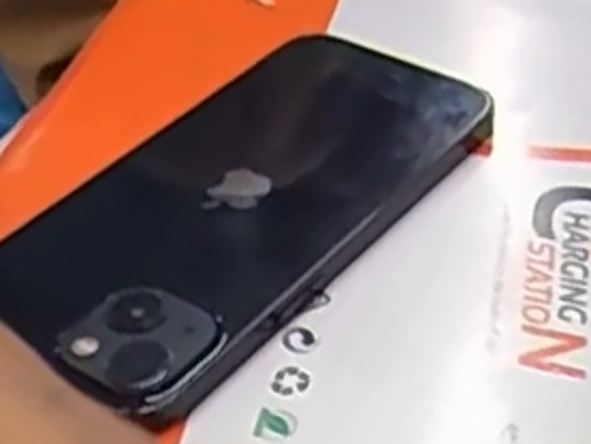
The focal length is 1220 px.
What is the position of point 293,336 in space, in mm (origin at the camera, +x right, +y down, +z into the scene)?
(0, 26, 282)

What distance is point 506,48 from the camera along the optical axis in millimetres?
445

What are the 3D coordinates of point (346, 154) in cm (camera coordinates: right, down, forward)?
(1.4, -1.8, 32.6)

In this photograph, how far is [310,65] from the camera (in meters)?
0.36

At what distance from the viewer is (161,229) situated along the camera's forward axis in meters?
0.30

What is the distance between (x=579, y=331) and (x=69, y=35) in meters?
0.52

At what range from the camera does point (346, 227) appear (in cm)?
30.3

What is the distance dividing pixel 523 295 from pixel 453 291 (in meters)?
0.02

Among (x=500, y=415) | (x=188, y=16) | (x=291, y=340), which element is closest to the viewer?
(x=500, y=415)

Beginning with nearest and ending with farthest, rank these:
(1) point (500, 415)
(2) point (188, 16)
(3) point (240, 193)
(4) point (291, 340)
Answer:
(1) point (500, 415)
(4) point (291, 340)
(3) point (240, 193)
(2) point (188, 16)

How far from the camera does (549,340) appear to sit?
0.28 metres

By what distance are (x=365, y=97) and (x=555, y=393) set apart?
0.12 metres

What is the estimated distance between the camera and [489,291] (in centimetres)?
28.6

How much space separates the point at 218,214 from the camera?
0.31m

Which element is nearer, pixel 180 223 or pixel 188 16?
pixel 180 223

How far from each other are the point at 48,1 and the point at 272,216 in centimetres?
47.5

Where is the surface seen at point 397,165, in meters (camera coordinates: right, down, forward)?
(0.027, -0.015, 0.317)

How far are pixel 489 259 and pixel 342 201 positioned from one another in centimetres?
4.2

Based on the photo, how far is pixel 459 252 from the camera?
0.30m

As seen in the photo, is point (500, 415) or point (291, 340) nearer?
point (500, 415)

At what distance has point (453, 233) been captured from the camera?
30.4 centimetres

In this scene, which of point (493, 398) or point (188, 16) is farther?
point (188, 16)

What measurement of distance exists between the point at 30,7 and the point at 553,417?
0.57m
